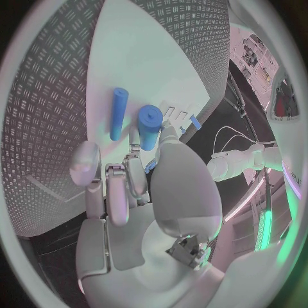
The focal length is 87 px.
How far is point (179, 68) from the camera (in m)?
0.09
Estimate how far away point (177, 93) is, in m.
0.13
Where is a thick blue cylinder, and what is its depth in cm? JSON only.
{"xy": [150, 126], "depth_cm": 10.9}
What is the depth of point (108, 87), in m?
0.06
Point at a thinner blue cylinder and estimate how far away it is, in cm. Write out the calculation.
Position in the image: (119, 113)
Opposite edges: (112, 140), (122, 88)
Apparent size = √((122 - 112)² + (140 - 88)²) = 53 px
Real size ≈ 4.8 cm
Distance from the camera = focal length × real size / apparent size = 87 × 4.8 / 53 = 7.9 cm
